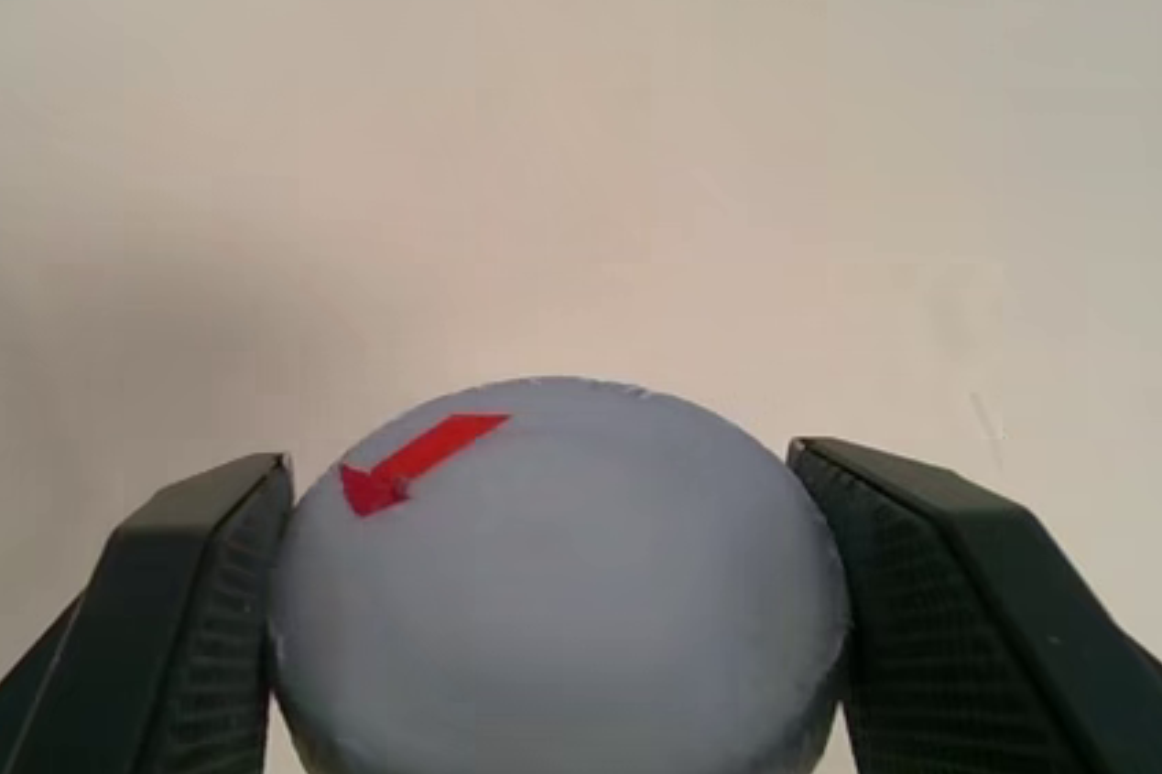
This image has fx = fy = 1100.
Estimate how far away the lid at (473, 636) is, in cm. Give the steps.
Real size ≈ 4.4 cm
Opposite edges: (270, 636), (847, 636)
Apparent size = 847 - 270 = 577 px
Distance from the camera = focal length * real size / apparent size = 1100 * 4.4 / 577 = 8.4 cm
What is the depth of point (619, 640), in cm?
7.8
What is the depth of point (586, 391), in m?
0.10
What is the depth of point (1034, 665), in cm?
6.4
